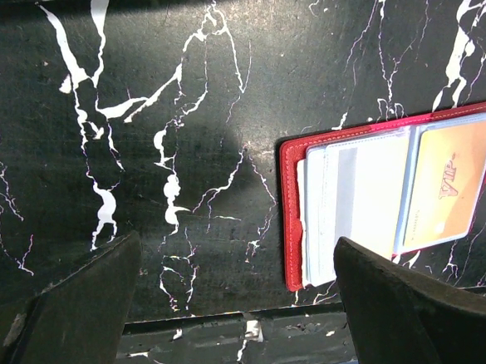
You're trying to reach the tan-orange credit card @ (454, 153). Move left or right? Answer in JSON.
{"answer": "right"}
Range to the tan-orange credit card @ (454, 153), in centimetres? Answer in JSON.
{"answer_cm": 20.7}
